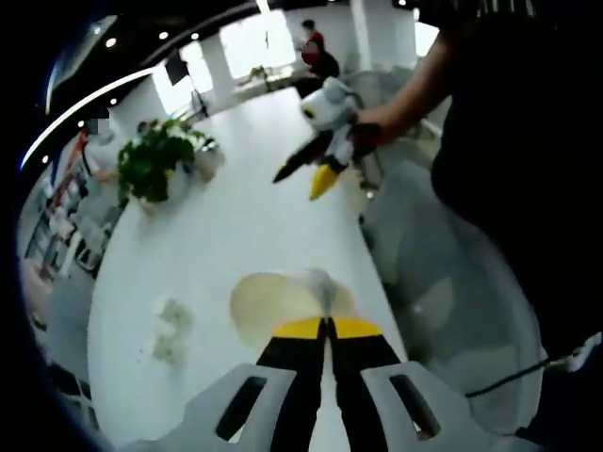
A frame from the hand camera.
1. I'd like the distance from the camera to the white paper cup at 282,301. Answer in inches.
approximately 4.3 in
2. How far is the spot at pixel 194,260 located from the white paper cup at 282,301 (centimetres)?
approximately 42.3 cm
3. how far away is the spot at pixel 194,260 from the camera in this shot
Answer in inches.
approximately 16.4 in
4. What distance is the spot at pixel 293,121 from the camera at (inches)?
approximately 32.2 in
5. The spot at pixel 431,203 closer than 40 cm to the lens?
yes
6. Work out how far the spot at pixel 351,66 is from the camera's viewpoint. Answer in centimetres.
approximately 225.3 cm
